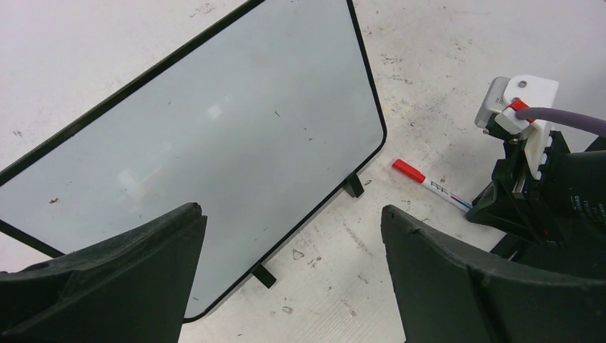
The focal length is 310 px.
Operator: Along the direction of approach, how far does the whiteboard near [239, 131] lie ahead of the tips? (Unit: millimeters)
Robot: 103 mm.
Operator: how much to nudge the hand left or right for the whiteboard near [239, 131]
(Unit: millimeters)
Robot: Left 46 mm.
Operator: Compute the lateral displacement of the marker near [400, 164] from the center of the fingertips. (Unit: millimeters)
Robot: Right 126 mm.
Operator: Advance the TCP 320 mm along its approach direction: would it remain short of the marker near [400, 164]?
Robot: No.
